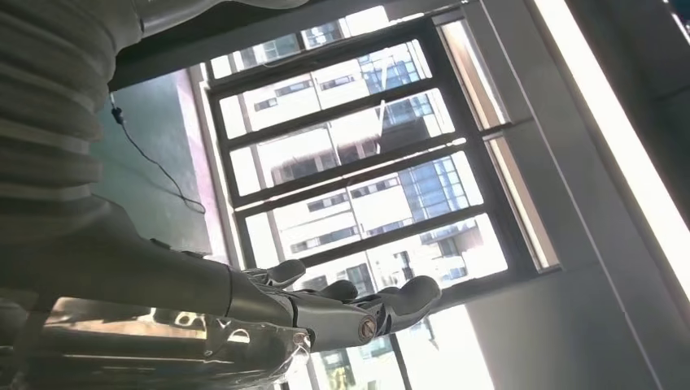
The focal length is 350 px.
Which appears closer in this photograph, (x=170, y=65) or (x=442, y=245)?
(x=170, y=65)

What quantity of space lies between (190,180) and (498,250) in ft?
9.247

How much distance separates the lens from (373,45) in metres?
3.403

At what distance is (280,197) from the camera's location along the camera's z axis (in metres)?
3.273

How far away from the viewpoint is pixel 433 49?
10.981 feet

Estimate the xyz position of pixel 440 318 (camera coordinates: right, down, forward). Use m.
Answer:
(0.831, 1.023, 2.990)

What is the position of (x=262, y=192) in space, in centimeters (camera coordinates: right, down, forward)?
(-75.3, -6.9, 325.7)

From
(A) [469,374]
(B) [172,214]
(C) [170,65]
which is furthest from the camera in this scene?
(A) [469,374]

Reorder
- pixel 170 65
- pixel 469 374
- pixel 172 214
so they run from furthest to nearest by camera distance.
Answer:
pixel 469 374, pixel 172 214, pixel 170 65

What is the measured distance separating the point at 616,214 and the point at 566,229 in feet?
1.149

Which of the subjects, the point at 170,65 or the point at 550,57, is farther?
the point at 550,57

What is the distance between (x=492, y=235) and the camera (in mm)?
3049

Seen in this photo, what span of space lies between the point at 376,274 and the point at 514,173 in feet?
4.995

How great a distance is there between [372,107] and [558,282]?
2214 millimetres

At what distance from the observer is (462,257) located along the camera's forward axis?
3.055 m

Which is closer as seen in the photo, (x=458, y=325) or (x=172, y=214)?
(x=172, y=214)

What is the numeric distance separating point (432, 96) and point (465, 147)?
58.4 cm

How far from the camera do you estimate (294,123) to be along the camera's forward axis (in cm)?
336.9

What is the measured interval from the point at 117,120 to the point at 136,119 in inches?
4.76

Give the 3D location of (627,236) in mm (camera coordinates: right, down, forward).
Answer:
(2158, 284, 2632)

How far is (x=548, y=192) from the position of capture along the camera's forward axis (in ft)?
9.603

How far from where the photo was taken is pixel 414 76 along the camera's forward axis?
3.354 meters

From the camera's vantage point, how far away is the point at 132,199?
575 millimetres
